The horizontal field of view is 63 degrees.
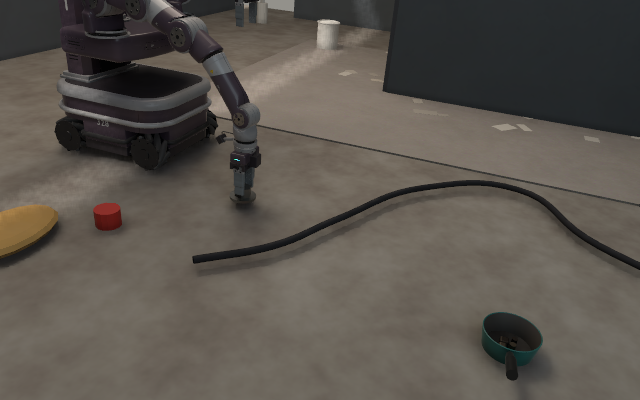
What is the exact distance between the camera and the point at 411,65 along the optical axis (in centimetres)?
270.5

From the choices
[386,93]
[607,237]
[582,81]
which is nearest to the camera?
[607,237]

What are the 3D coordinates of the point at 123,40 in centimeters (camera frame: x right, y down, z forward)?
(-59.0, -47.9, 156.3)

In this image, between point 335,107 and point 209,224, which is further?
point 335,107

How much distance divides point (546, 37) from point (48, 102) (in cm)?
227.7

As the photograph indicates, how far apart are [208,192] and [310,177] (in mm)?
363

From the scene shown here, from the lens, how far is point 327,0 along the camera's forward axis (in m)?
4.636

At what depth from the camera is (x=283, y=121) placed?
227.5 centimetres

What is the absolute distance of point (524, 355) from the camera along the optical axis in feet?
3.478

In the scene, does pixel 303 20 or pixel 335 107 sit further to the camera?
pixel 303 20

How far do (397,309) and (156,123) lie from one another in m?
0.990

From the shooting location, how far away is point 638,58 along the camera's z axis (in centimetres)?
234.6

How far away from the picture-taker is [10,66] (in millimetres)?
2704

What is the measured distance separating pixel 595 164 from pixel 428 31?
3.378ft

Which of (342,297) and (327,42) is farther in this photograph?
(327,42)

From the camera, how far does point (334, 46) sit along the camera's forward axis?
3667mm

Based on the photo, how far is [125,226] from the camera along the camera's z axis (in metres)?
1.441

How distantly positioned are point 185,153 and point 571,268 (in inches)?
52.27

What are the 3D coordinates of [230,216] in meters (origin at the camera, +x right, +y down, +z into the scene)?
(-0.264, 0.049, 1.535)

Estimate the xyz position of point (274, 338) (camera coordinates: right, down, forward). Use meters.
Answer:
(-0.096, 0.293, 1.102)

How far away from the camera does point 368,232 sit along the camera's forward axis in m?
1.518

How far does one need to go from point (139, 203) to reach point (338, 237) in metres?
0.606

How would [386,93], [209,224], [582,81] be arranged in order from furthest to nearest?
[386,93], [582,81], [209,224]
